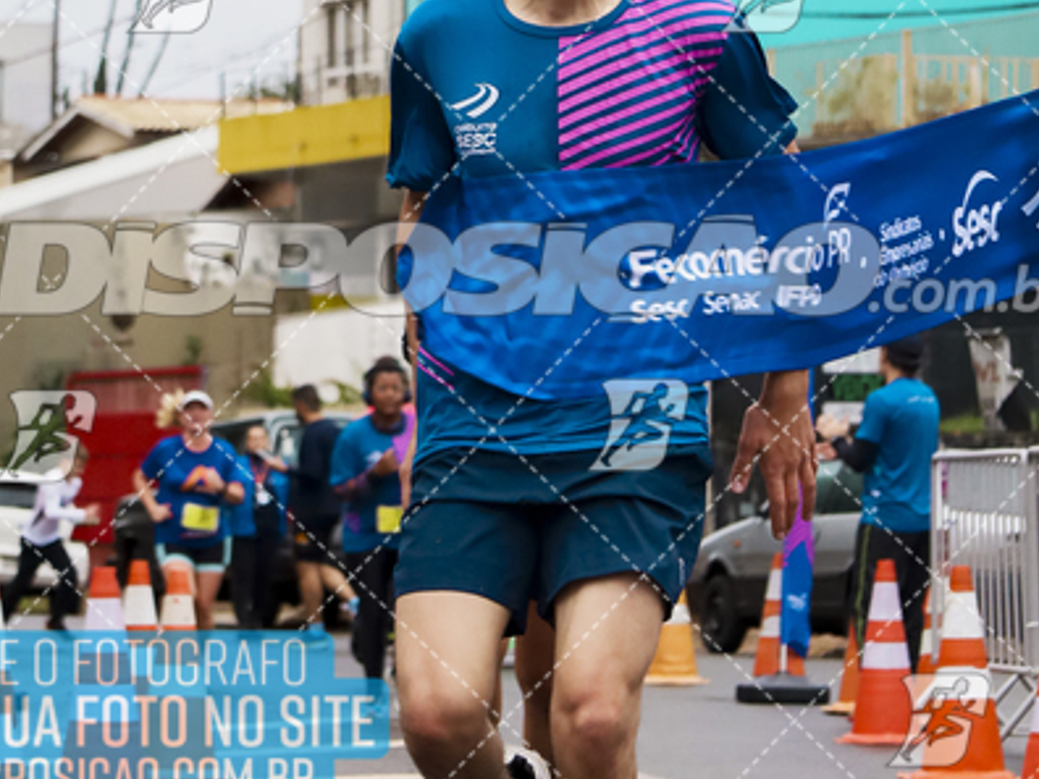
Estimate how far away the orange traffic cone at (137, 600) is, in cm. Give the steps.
Edge pixels: (135, 558), (141, 631)
True span ≈ 33.7 cm
Span in the image = √((141 − 135)² + (631 − 558)²) = 73 px
Focal length ≈ 2760 px
Depth = focal length × true span / span in the image = 2760 × 33.7 / 73 = 1274.1 cm
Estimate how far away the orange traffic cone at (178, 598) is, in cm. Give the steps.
Edge pixels: (173, 556), (178, 631)
True span ≈ 33.5 cm
Span in the image = √((178 − 173)² + (631 − 556)²) = 75 px
Depth = focal length × true span / span in the image = 2760 × 33.5 / 75 = 1232.8 cm
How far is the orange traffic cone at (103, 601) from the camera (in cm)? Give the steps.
Edge pixels: (103, 564), (103, 630)
True span ≈ 24.6 cm
Span in the image = 630 − 564 = 66 px
Depth = focal length × true span / span in the image = 2760 × 24.6 / 66 = 1028.7 cm
